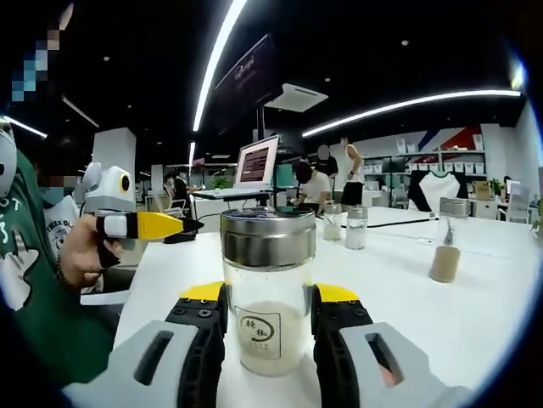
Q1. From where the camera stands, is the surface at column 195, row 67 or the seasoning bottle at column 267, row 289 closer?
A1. the seasoning bottle at column 267, row 289

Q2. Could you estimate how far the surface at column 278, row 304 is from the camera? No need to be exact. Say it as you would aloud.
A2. eight centimetres

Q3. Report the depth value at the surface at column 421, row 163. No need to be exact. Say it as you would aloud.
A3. three hundred thirty-seven centimetres

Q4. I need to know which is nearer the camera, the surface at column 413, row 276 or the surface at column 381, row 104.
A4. the surface at column 413, row 276

